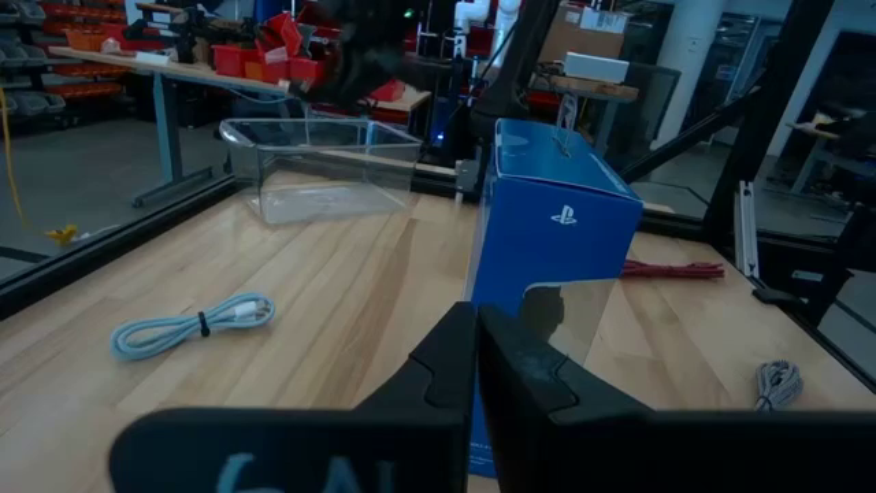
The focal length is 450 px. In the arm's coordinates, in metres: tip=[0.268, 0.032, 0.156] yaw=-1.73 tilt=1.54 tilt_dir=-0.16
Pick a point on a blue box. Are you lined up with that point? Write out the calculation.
Blue box: pixel (561, 207)
Where the gripper would land if lowered straight down: below the picture
Gap right in the picture ≈ 0.041 m
Gap up in the picture ≈ 0.093 m
Picture right, in the arm's axes = (cos(yaw), sin(yaw)) = (cos(-1.73), sin(-1.73)) = (-0.159, -0.987)
Picture up, in the arm's axes = (-sin(yaw), cos(yaw)) = (0.987, -0.159)
Move = gap right × picture right + gap up × picture up = 0.041 × (-0.159, -0.987) + 0.093 × (0.987, -0.159) = (0.085, -0.055) m
Goal = tip + move = (0.268, 0.032) + (0.085, -0.055) = (0.353, -0.023) m
Length of the move = √(0.085² + (-0.055)²) = 0.101 m
Lined up (within 0.02 m)? 0.101 ≥ 0.02, so no
